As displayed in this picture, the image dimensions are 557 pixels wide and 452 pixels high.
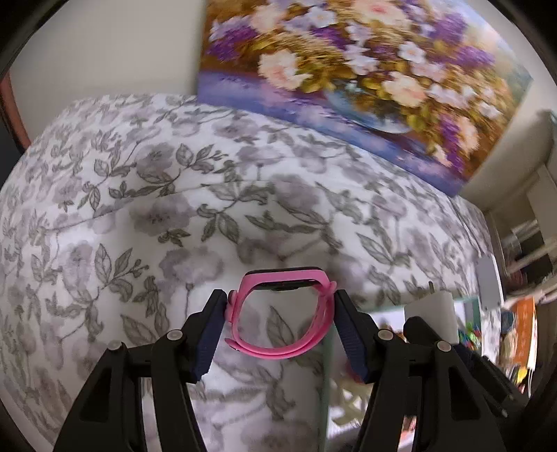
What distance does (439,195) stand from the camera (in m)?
0.351

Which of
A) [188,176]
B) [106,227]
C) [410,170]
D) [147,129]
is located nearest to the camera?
[106,227]

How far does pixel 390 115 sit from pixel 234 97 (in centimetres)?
27.3

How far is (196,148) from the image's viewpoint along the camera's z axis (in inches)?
10.86

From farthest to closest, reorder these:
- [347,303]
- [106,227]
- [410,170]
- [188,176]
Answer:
1. [410,170]
2. [188,176]
3. [106,227]
4. [347,303]

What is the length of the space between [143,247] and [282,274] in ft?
0.577

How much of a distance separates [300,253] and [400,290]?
5.64 inches

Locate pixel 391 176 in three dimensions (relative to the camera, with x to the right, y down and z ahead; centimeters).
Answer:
(20.2, -11.1, 33.1)

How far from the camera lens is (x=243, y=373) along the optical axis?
0.172 m

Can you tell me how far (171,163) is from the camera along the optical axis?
0.257m

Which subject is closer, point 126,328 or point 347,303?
point 347,303

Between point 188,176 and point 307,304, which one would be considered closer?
point 307,304

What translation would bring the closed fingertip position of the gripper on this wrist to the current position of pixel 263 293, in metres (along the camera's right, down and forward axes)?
(-0.014, 0.021, 0.079)

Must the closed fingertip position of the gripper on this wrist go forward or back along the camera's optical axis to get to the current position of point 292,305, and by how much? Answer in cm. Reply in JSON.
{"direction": "forward", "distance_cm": 7.9}

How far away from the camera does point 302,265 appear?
0.228 meters

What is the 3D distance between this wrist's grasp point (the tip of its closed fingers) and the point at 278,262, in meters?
0.096

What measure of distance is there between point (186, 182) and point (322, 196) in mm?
174

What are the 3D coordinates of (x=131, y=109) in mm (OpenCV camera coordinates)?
(-300, -267, 302)

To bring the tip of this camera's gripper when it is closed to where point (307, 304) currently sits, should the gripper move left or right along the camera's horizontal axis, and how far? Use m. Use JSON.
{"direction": "right", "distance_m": 0.031}

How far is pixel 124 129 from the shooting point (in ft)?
0.900

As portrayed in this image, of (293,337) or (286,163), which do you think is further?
(286,163)

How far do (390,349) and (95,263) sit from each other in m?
0.279

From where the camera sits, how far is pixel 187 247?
21.5 centimetres

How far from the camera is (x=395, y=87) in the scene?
0.783 ft

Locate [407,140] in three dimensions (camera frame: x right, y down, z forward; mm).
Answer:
(235, -179, 305)

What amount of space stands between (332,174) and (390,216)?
0.354 ft

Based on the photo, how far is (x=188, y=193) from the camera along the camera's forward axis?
0.228m
